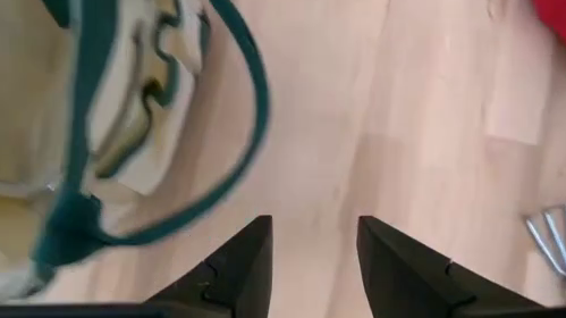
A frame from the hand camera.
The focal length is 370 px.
Tell me: left or right, which way does the bag at <101, 61> have to move in this photo to be in line with the gripper?
=> right
Picture the camera frozen in place: which way must the green webbing handle at <75, 236> move to reach the horizontal centre of the image?
=> right
Will the fingertips go beyond the bag at <101, 61> if the gripper is pushed forward 2 centimetres? Write 1 for yes and 0 for no.
=> 0
In this photo, which way must the green webbing handle at <75, 236> travel vertically to reach the bag at <101, 61>: up or down?
=> up
